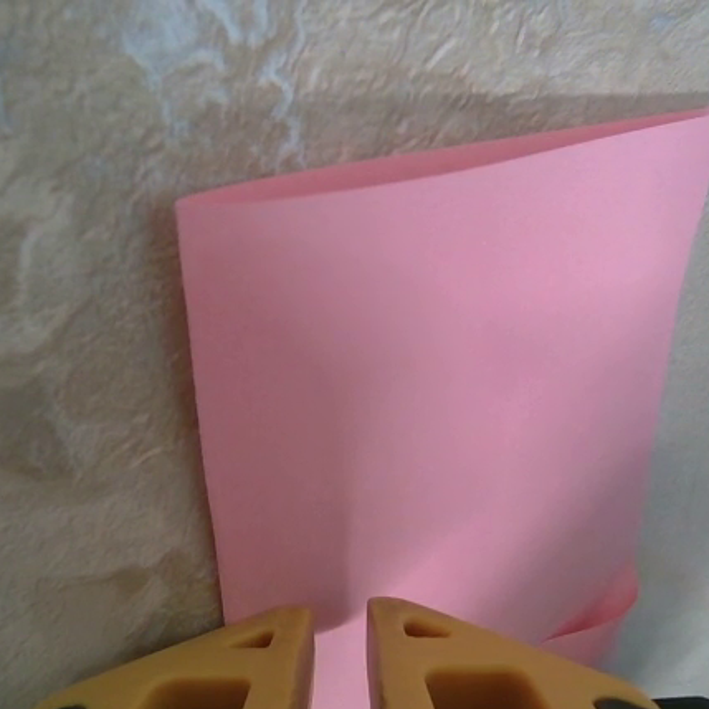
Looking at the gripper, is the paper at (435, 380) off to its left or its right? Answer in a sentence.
The paper at (435, 380) is positioned to the gripper's right.
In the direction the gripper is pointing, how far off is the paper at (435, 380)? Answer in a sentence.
The approach-axis offset between the TCP and the paper at (435, 380) is 0.012 m.
